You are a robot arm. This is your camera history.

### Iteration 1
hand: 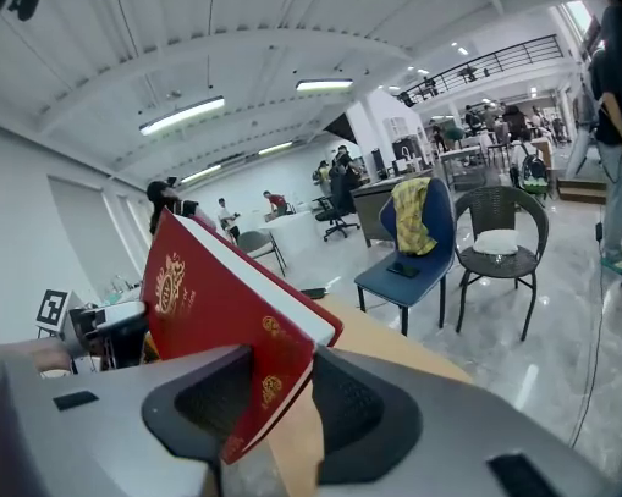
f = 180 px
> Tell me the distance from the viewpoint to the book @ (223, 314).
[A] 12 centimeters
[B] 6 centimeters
[A]

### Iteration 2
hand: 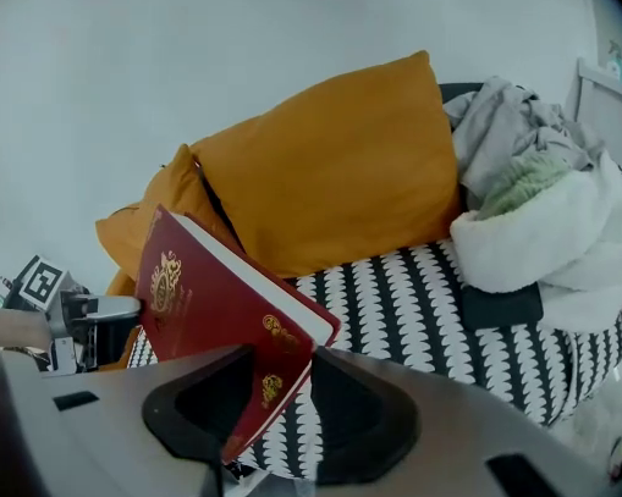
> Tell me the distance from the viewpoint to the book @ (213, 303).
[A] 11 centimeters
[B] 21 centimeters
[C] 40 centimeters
[A]
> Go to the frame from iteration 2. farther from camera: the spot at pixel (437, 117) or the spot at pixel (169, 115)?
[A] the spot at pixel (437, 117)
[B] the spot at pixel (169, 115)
[B]
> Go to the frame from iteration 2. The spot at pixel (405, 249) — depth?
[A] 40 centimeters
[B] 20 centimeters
[A]
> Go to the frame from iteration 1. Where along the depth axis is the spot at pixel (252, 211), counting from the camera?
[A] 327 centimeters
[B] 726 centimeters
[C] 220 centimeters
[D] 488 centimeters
[D]
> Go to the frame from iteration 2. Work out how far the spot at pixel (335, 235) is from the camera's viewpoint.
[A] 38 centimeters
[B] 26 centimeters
[A]
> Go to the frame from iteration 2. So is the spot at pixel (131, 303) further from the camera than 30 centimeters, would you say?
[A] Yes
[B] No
[B]
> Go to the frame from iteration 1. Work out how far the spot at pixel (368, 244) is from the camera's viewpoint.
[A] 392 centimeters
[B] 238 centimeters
[B]
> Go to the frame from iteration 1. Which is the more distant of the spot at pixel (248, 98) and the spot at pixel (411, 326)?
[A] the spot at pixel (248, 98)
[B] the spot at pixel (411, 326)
[A]
